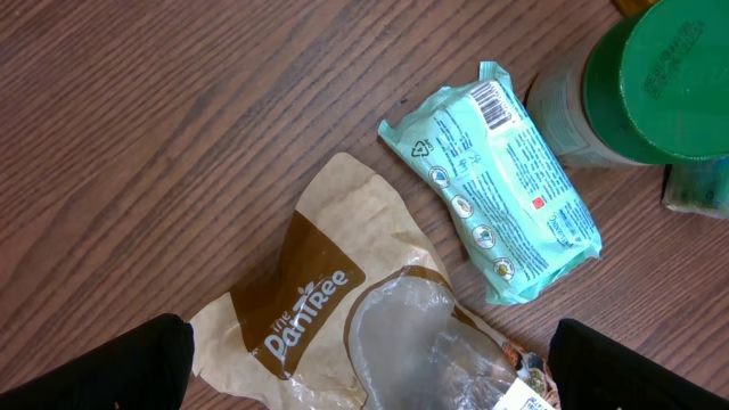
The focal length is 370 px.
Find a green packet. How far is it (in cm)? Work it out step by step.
Position in the image: (469, 142)
Endpoints: (437, 92), (549, 284)
Apparent span = √((549 − 437)² + (284 − 92)²) = 222 px
True span ≈ 12.3 cm
Distance from the camera = focal length × true span / apparent span = 370 × 12.3 / 222 = 20.5 cm
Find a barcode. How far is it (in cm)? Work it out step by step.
Position in the image: (486, 96)
Endpoints: (482, 85), (502, 125)
Apparent span = √((502 − 482)² + (125 − 85)²) = 45 px
True span ≈ 2.4 cm
Distance from the camera = focal length × true span / apparent span = 370 × 2.4 / 45 = 19.7 cm
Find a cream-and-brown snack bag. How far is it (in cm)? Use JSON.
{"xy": [353, 335], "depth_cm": 21.0}
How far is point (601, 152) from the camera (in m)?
0.170
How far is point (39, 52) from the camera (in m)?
0.217
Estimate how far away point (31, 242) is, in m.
0.224
